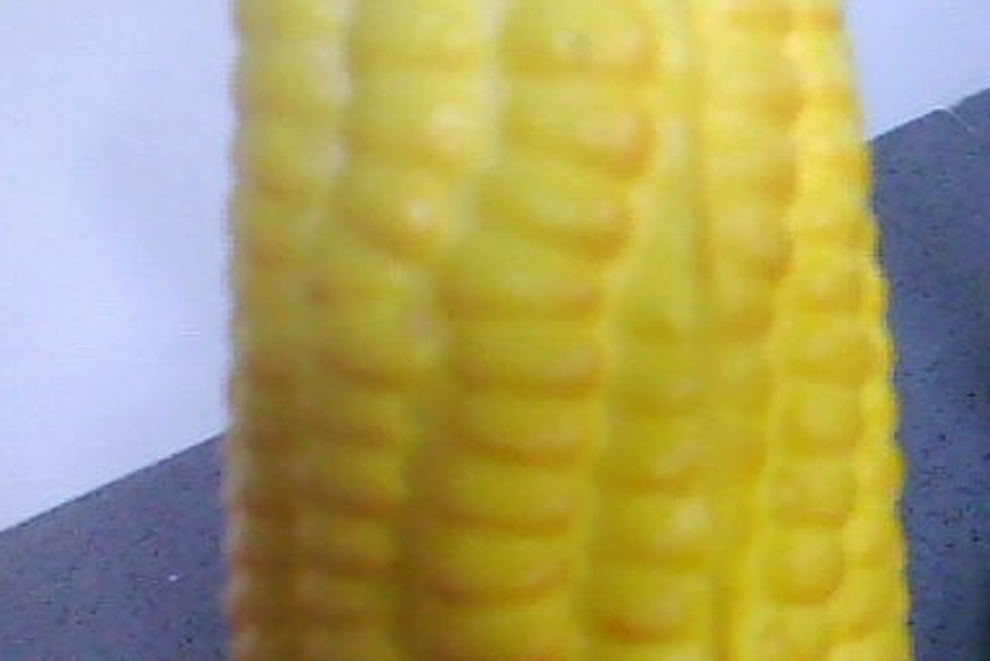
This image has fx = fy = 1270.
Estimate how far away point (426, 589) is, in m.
0.08
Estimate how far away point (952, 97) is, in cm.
67.1
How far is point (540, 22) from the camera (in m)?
0.07
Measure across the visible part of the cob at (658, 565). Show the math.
True size ≈ 4.6 cm
Endpoints: (230, 575), (901, 560)
Apparent size = √((901 - 230)² + (575 - 560)²) = 671 px
